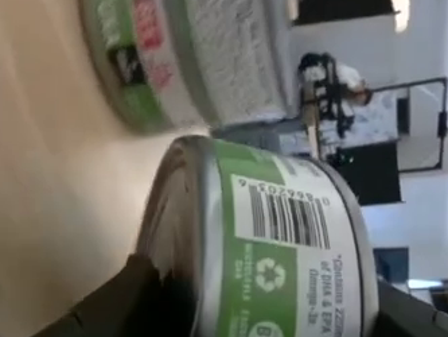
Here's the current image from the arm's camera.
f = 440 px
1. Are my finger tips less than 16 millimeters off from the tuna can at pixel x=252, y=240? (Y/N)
N
